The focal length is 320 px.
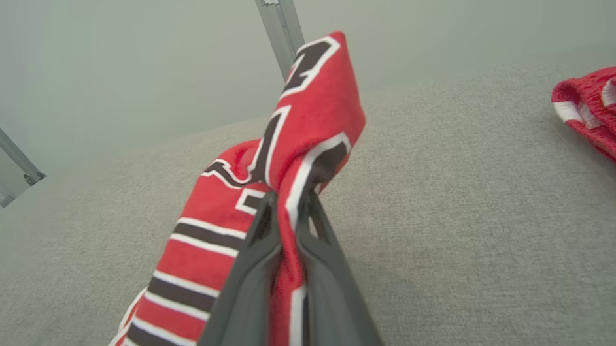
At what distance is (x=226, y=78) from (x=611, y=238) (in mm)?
745

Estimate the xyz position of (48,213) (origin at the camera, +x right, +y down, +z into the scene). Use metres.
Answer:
(-0.377, 0.059, 0.431)

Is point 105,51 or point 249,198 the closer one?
point 249,198

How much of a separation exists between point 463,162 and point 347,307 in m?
0.236

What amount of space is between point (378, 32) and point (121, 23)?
1.933 feet

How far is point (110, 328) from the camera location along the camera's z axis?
0.236 m

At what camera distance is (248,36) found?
716mm

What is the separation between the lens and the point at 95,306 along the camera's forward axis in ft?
0.843

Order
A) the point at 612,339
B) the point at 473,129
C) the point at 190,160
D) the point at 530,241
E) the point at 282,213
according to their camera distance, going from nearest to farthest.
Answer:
the point at 282,213
the point at 612,339
the point at 530,241
the point at 473,129
the point at 190,160

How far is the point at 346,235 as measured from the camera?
0.784 ft

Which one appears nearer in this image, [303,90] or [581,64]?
[303,90]

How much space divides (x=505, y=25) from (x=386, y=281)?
663mm

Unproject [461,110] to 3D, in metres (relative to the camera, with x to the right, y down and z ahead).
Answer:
(0.150, -0.062, 0.329)

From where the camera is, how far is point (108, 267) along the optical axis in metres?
0.289

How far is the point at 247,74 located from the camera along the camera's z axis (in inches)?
30.29

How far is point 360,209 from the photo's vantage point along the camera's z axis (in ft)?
0.839

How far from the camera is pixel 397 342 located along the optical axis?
0.178 meters

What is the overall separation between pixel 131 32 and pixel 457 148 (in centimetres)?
77.1

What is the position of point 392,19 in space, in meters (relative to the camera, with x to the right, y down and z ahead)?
(0.171, -0.314, 0.673)

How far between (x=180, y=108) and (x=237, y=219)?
82.2 cm

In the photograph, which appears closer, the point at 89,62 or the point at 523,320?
the point at 523,320

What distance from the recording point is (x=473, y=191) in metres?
0.241

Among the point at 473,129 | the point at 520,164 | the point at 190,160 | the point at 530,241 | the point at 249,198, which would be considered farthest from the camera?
the point at 190,160
